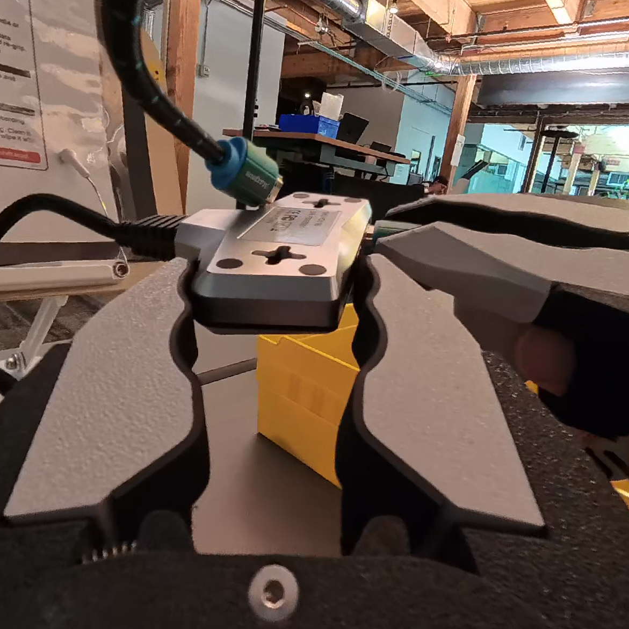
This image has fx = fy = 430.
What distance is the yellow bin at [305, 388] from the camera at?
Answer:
The yellow bin at [305, 388] sits about 33.5 cm away.
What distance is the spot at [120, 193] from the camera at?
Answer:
The spot at [120, 193] sits about 32.2 cm away.
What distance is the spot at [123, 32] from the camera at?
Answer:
The spot at [123, 32] sits about 6.6 cm away.
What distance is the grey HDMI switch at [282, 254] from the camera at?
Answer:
The grey HDMI switch at [282, 254] sits about 12.2 cm away.
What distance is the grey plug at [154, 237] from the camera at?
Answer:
The grey plug at [154, 237] sits about 15.2 cm away.
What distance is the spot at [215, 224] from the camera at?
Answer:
The spot at [215, 224] sits about 14.0 cm away.
